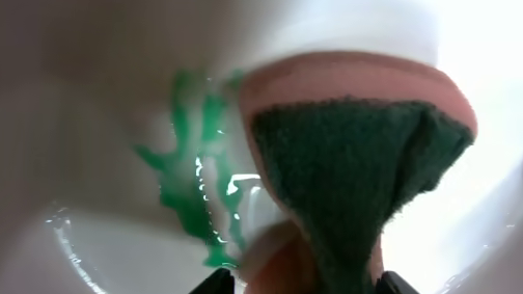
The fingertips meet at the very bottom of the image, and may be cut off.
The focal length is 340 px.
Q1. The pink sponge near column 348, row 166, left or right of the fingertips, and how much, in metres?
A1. 0.010 m to the right

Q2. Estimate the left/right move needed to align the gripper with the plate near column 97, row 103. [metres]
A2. 0.046 m to the left

